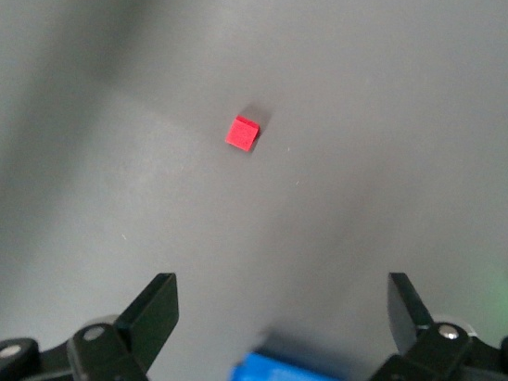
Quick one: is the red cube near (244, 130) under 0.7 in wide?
No
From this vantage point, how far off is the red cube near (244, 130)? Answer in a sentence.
The distance from the camera to the red cube near (244, 130) is 19.9 in.
